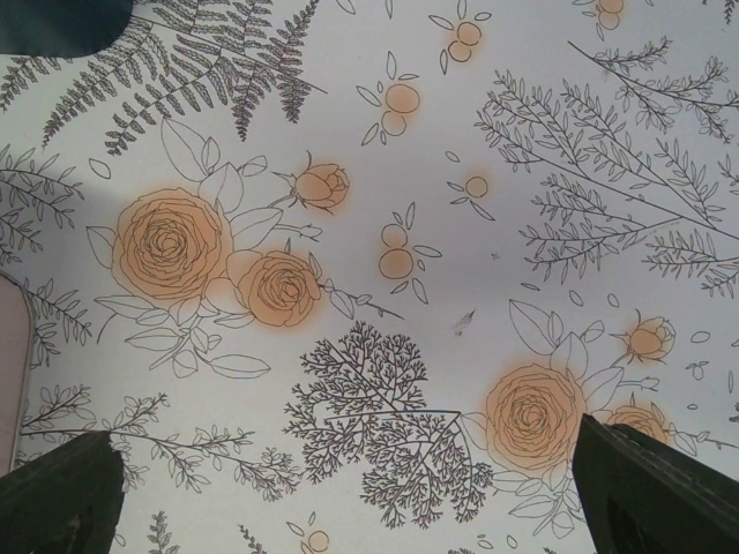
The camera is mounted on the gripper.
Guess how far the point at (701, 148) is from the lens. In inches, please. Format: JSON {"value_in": 8.0}
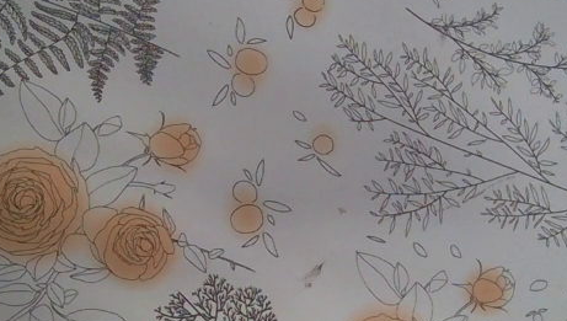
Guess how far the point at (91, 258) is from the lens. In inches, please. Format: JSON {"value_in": 7.2}
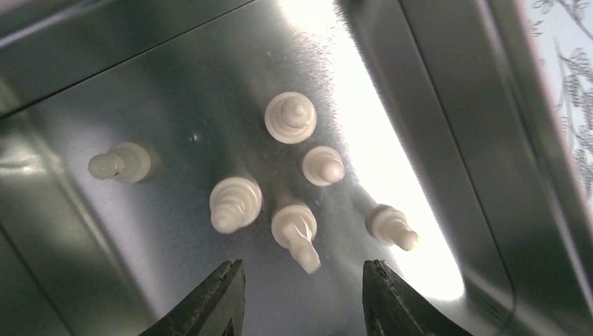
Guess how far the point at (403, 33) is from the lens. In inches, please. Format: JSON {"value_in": 4.8}
